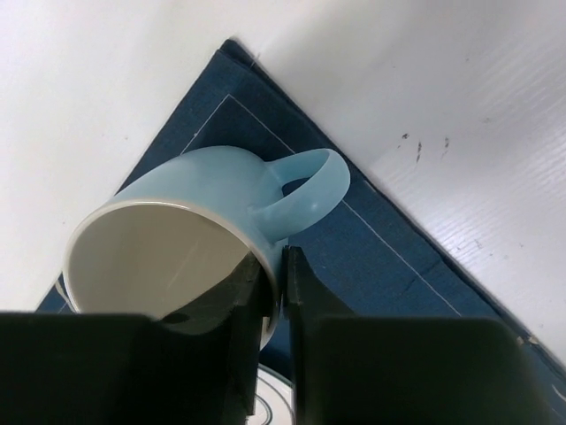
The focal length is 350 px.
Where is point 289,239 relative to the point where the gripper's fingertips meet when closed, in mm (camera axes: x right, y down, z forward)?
(5, 0, 79)

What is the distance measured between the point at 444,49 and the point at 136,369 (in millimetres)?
186

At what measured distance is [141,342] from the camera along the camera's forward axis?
0.122 ft

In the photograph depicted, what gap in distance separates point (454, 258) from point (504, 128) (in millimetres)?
78

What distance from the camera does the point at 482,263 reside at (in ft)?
0.673

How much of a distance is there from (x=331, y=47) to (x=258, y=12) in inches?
1.66

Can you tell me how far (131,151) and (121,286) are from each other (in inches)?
4.29

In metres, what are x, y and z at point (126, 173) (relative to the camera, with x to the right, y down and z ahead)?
(-0.114, -0.025, 0.238)

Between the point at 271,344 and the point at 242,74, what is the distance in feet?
0.638

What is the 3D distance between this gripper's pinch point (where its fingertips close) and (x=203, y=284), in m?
0.055

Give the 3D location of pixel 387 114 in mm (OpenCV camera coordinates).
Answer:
(52, -51, 185)

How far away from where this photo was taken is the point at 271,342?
10.49 inches

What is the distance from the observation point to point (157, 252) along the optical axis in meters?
0.174

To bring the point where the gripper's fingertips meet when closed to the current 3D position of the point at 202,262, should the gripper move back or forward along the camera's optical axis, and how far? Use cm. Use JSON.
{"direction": "forward", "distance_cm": 3.8}

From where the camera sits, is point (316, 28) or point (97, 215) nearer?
point (97, 215)

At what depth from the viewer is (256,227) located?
12.7 centimetres

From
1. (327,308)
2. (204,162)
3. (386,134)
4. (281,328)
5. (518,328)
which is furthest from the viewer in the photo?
(281,328)

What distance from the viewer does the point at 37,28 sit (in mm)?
212

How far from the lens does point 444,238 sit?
204mm

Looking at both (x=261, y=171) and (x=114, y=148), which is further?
(x=114, y=148)

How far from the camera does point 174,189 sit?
0.122 meters

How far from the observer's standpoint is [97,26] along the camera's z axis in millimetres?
202

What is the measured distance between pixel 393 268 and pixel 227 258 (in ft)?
0.342

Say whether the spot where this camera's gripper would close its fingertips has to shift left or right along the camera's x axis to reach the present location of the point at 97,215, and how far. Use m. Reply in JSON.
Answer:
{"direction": "left", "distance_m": 0.063}

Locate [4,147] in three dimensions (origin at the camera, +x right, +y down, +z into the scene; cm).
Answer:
(-21.3, -4.6, 25.5)

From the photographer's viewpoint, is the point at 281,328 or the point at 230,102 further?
the point at 281,328

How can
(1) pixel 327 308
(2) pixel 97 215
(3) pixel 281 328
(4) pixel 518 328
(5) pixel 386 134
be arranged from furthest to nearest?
1. (3) pixel 281 328
2. (4) pixel 518 328
3. (5) pixel 386 134
4. (2) pixel 97 215
5. (1) pixel 327 308
